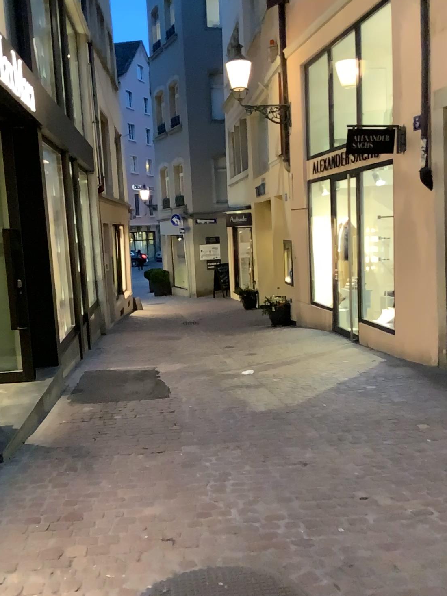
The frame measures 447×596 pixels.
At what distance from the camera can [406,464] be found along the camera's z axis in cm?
396

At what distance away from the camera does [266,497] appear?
352cm

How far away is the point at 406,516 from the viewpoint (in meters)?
3.19

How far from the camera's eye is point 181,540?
3.01m

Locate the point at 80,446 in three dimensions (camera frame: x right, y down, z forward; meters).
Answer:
(-1.01, 1.05, 4.56)

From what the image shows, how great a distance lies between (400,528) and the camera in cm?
305

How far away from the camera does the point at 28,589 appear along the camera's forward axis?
260 cm

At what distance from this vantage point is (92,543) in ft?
9.85

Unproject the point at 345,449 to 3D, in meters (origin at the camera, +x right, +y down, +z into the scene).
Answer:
(0.82, 1.02, 4.35)

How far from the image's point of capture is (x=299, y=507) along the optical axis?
3.37 m

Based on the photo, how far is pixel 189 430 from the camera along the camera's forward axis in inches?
195
